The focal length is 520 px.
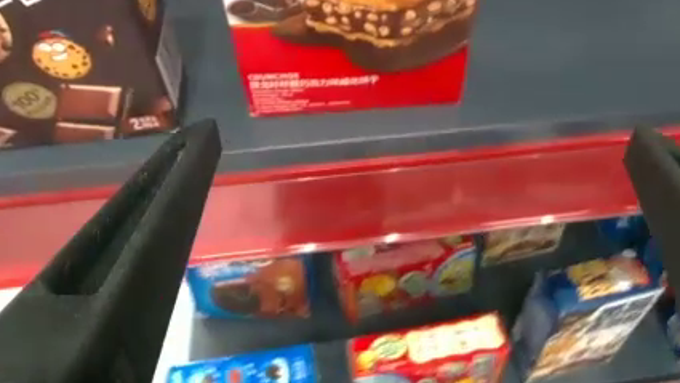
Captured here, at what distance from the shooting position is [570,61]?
0.834ft

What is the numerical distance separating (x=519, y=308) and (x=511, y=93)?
0.389m

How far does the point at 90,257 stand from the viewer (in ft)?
0.292

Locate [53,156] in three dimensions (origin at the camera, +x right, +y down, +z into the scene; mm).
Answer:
(-120, -15, 227)

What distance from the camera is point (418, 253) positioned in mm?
529

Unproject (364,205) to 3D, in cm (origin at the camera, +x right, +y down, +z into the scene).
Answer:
(1.1, 0.6, 22.9)

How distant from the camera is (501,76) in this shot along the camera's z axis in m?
0.249

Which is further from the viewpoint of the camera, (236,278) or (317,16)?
(236,278)

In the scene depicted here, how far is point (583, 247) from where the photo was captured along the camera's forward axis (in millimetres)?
607

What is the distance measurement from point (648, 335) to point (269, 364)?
1.305ft

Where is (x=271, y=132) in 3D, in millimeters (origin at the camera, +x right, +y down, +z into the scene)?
(-29, -26, 228)

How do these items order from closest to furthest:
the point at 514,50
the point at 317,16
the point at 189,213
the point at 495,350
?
the point at 189,213 < the point at 317,16 < the point at 514,50 < the point at 495,350

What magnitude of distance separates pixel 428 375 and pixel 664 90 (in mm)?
338

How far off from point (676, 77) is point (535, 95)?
0.074 meters

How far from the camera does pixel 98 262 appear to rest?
9.0 cm

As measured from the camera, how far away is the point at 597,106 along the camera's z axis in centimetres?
23.3

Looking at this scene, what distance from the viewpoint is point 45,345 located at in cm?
7.4

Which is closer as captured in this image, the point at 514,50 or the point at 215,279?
the point at 514,50

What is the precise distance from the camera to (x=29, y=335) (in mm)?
76

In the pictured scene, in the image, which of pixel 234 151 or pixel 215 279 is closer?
pixel 234 151

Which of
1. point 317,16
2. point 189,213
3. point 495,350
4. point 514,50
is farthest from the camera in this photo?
point 495,350

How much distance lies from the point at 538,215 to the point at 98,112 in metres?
0.198

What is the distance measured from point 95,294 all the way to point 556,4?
28.5cm
